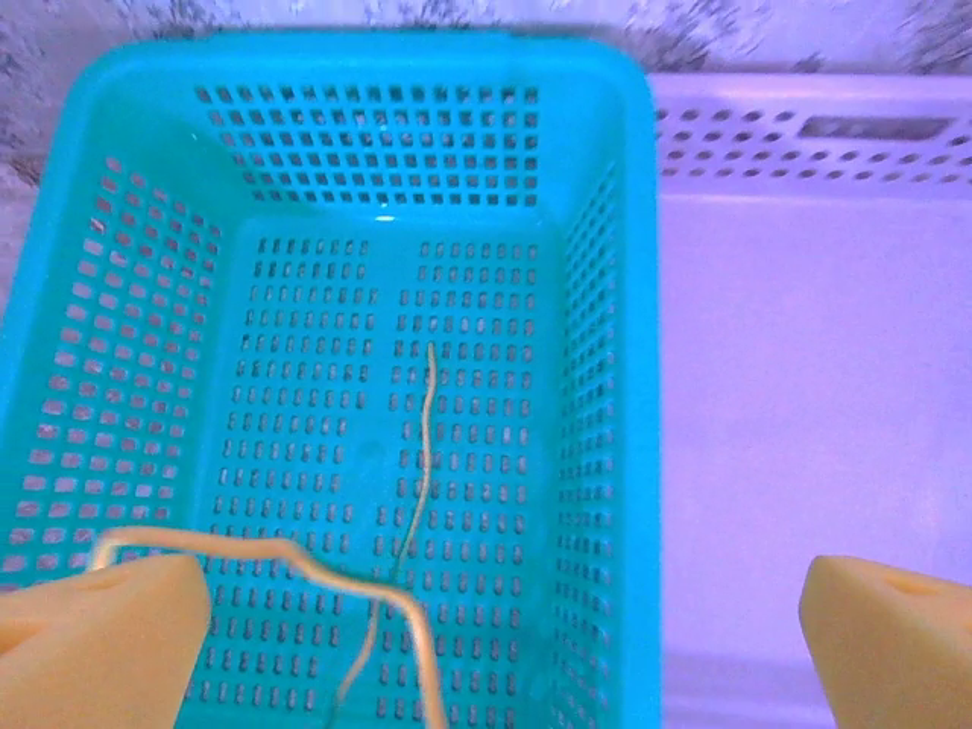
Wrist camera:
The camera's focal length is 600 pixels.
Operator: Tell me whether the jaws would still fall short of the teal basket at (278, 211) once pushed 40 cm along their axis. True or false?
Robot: false
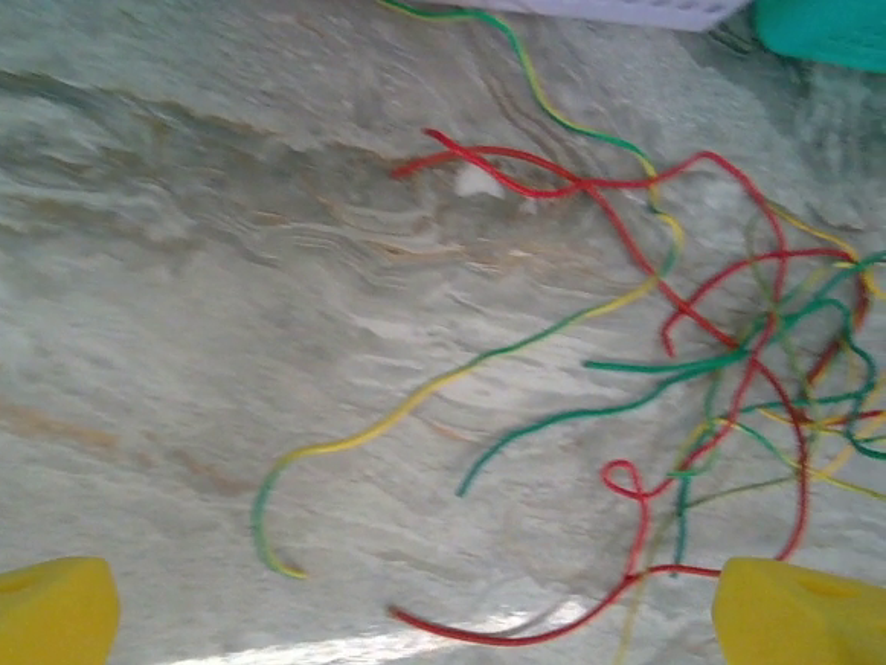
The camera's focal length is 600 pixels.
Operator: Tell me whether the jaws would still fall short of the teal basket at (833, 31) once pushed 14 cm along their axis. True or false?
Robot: true
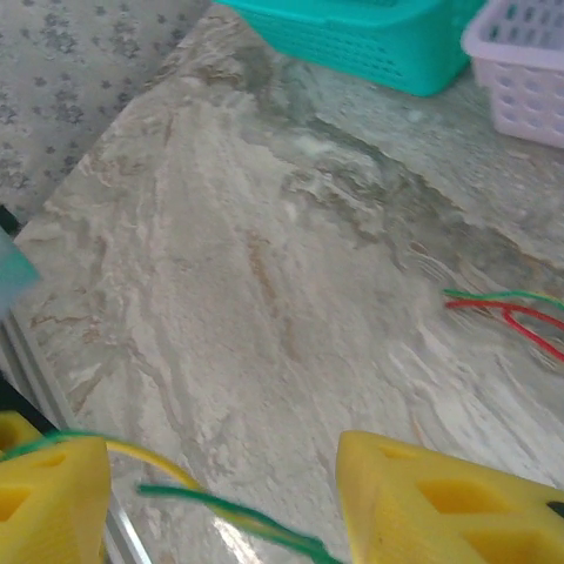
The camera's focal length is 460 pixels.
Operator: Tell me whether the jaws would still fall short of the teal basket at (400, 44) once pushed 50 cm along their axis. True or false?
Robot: false
